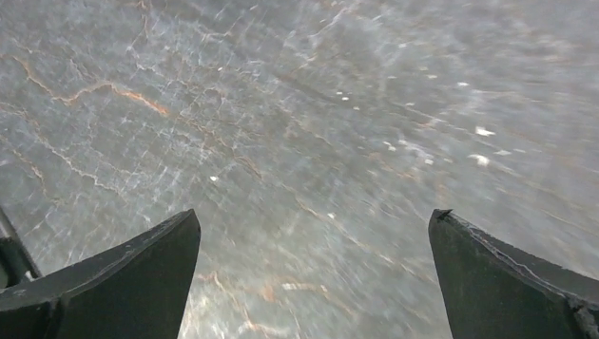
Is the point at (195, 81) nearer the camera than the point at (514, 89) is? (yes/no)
no
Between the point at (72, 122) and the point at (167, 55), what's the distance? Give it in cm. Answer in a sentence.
The point at (72, 122) and the point at (167, 55) sit about 10.8 cm from each other.
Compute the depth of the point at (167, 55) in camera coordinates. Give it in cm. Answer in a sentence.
Seen from the camera, the point at (167, 55) lies at a depth of 39.9 cm.
